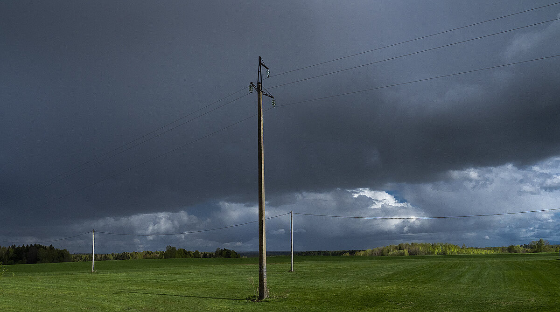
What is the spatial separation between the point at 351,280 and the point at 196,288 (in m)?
15.4

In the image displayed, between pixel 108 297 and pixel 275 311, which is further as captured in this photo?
pixel 108 297

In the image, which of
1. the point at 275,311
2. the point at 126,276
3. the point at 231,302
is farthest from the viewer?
the point at 126,276

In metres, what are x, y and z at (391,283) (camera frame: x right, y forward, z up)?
(9.94, 33.53, -11.37)

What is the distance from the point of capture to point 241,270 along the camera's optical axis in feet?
201

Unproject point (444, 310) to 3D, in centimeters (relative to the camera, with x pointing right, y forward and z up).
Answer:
(832, 1900, -781)

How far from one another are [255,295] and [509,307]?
14.4 metres

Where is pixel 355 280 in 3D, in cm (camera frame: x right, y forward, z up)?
(758, 3756, -1242)

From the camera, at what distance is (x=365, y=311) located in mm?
19250

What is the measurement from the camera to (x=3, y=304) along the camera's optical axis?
21125 millimetres

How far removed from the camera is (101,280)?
132 ft

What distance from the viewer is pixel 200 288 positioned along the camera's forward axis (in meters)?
30.8

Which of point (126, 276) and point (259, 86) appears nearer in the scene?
point (259, 86)

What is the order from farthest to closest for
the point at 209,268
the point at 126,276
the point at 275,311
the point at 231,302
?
the point at 209,268 > the point at 126,276 > the point at 231,302 > the point at 275,311

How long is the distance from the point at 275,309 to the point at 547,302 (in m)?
14.8

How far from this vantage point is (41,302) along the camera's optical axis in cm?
2253

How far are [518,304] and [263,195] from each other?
601 inches

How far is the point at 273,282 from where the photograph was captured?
3488 centimetres

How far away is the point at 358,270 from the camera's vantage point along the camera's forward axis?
52.6m

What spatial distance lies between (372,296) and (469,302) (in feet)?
19.0

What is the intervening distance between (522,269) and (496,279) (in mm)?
17675

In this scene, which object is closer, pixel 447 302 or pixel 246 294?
pixel 447 302

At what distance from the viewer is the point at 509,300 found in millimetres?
21844
